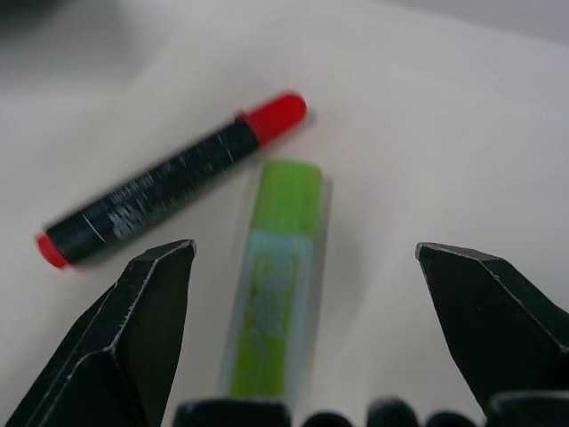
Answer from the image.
Check whether the marker measures more than 5 cm from side to side. Return a boolean.
Answer: False
What is the length of the marker at its widest or tallest, whichever is longer?
Answer: 12.9 cm.
How far away does the marker sit from the point where this was shot?
Answer: 14.6 cm.
Please report the distance between the lens and the highlighter.
Answer: 13.0 cm.
